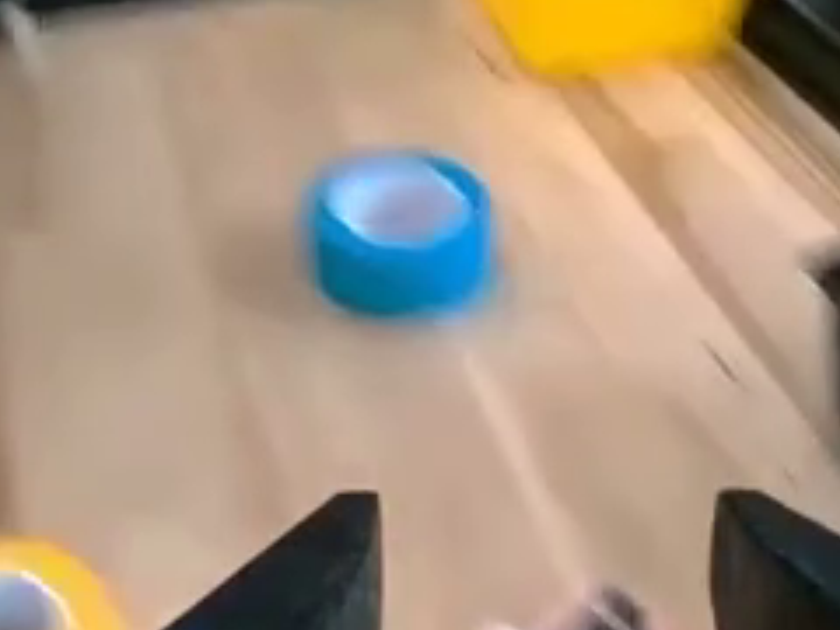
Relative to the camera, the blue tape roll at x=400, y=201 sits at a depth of 386 mm.
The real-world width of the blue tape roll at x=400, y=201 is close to 58 mm.
